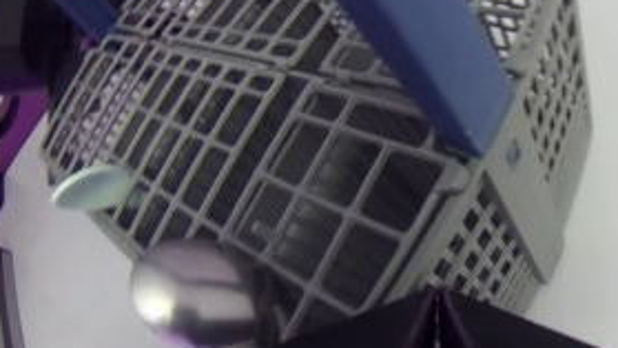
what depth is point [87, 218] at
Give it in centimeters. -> Roughly 41.7cm.
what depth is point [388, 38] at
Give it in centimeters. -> Roughly 8.7cm.
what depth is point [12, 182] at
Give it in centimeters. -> Roughly 57.7cm.
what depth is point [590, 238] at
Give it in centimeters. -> Roughly 18.9cm.
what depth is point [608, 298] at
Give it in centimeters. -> Roughly 17.5cm.
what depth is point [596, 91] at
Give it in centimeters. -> Roughly 21.7cm.
